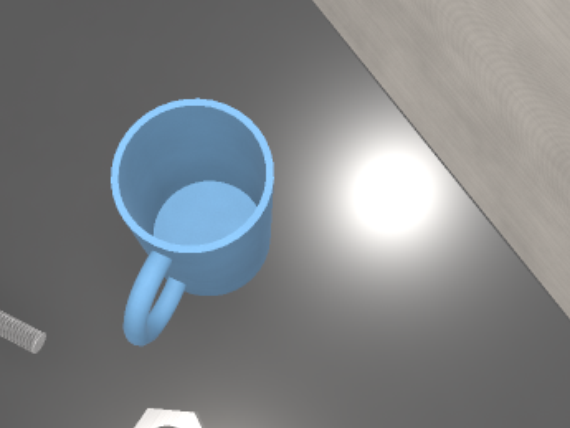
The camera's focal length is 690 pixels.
**Question:** Tell me how far into the scene the nut @ x=189, y=427 sits, measured from the camera.
**Answer:** 12.6 inches

**Question:** From the camera, how far is the mug @ x=192, y=202?
**Answer:** 14.4 inches

**Question:** Give me the range from the camera to pixel x=139, y=96.
**Answer:** 15.3 inches

**Question:** Pixel x=195, y=341 — depth?
**Answer:** 13.8 inches

**Question:** From this vantage point, how far off is pixel x=537, y=273?
**Answer:** 23.4 inches

